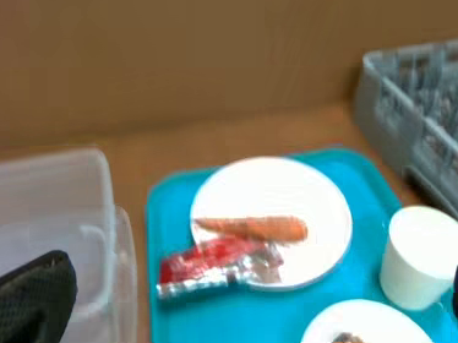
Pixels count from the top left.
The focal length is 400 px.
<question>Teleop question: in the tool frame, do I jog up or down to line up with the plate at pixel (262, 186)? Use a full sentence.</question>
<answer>In the end effector's frame, the vertical direction toward the plate at pixel (262, 186) is down.</answer>
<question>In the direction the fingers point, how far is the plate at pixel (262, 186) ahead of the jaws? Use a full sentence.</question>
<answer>Ignoring sideways offset, the plate at pixel (262, 186) is ahead of the fingertips along the gripper's axis by 36.0 cm.</answer>
